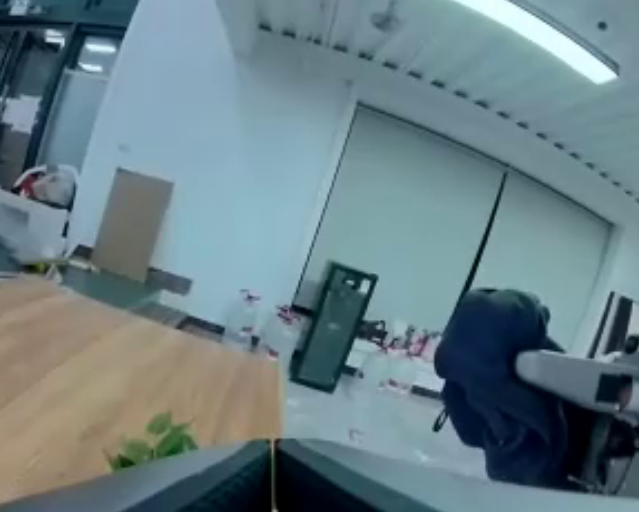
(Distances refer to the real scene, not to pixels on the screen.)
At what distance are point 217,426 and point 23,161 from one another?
4.45 m

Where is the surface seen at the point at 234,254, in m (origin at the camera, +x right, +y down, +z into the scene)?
(-0.822, -0.016, 3.201)

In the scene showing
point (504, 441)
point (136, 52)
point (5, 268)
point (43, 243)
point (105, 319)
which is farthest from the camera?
point (136, 52)

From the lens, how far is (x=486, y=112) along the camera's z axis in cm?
322.4

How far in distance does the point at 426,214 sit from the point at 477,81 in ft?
4.53

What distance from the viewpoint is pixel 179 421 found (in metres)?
0.64

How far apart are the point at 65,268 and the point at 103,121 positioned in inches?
62.32

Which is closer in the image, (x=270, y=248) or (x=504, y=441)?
(x=504, y=441)

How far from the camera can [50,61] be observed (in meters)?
3.12

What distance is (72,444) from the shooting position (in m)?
0.44

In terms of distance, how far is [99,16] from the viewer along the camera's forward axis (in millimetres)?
3060

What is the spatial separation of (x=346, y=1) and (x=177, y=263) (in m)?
2.74

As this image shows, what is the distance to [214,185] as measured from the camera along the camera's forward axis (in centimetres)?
314.0

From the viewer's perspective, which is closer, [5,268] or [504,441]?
[504,441]

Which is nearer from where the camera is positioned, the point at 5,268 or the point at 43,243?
the point at 5,268

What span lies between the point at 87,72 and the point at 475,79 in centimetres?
419.1

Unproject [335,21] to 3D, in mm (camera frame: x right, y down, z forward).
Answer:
(176, -1972, 2553)

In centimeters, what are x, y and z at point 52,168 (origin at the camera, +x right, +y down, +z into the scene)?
(-278.1, -98.7, 285.4)

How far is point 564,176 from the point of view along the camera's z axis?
3.50m

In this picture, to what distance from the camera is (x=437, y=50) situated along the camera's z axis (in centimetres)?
254.5

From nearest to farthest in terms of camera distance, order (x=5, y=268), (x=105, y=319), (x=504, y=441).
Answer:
(x=504, y=441)
(x=105, y=319)
(x=5, y=268)

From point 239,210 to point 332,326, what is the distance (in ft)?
4.67

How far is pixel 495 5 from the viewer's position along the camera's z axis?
55.97 inches
